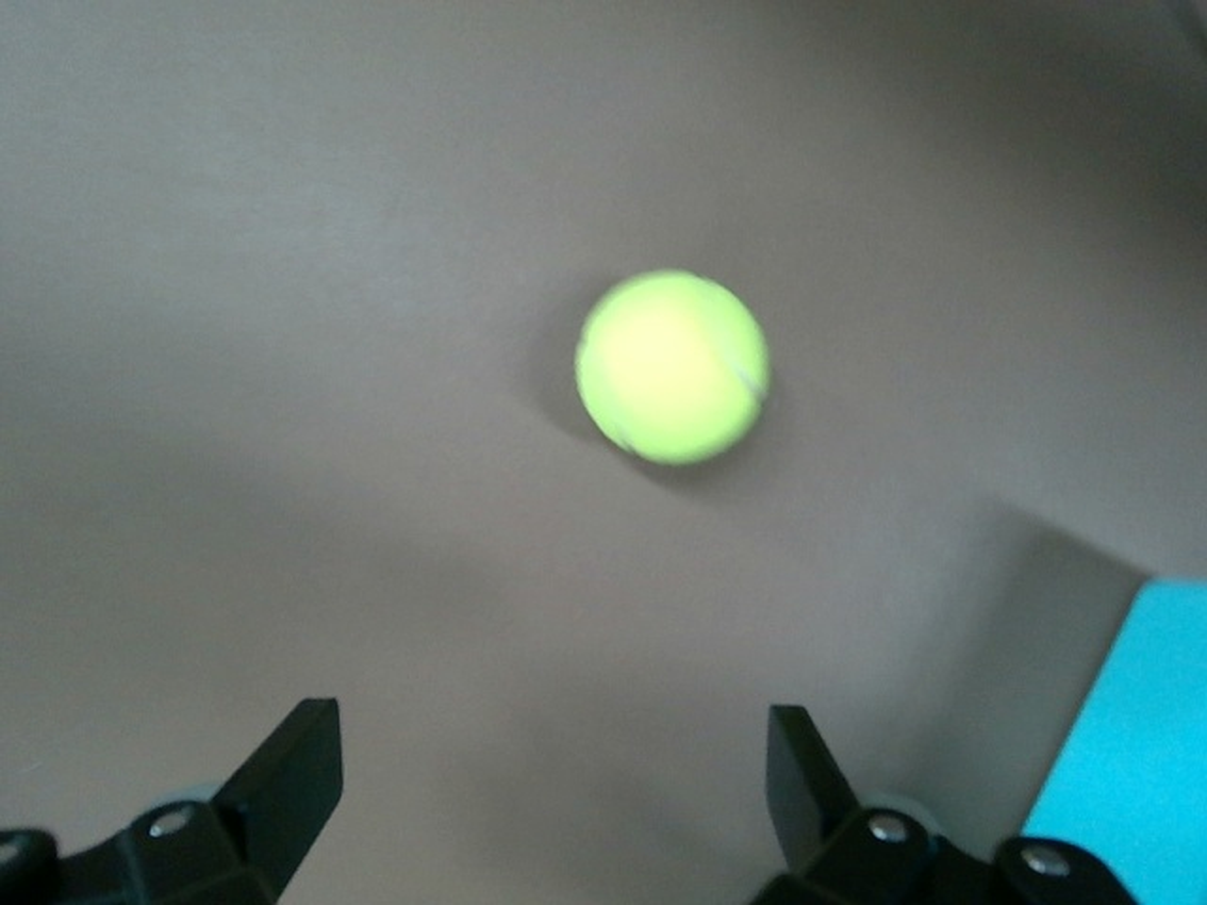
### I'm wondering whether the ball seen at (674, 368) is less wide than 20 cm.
yes

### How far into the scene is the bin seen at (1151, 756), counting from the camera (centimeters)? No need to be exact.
25

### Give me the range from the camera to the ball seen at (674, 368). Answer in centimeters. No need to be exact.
25

